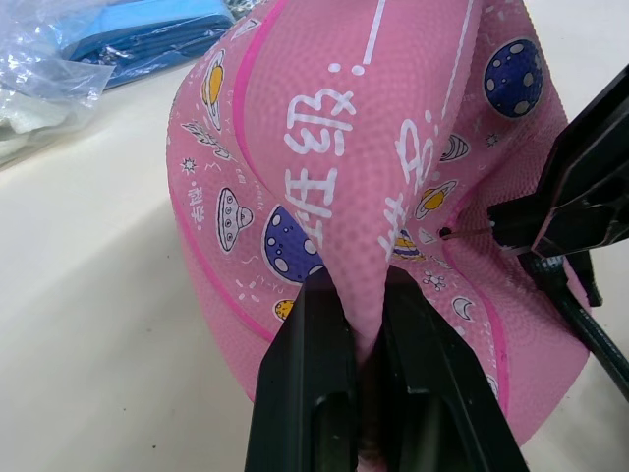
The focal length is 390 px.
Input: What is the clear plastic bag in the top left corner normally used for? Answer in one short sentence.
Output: It is normally used for holding and protecting things.
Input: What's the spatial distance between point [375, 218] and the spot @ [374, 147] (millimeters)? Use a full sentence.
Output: As the crow flies, point [375, 218] to the spot @ [374, 147] is 13 mm.
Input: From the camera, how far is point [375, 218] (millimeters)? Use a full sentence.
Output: From the lens, point [375, 218] is about 66 mm away.
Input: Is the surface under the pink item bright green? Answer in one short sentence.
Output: No, the surface is a pale off-white colour.
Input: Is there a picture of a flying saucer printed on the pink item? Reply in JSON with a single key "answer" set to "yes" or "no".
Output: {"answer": "yes"}
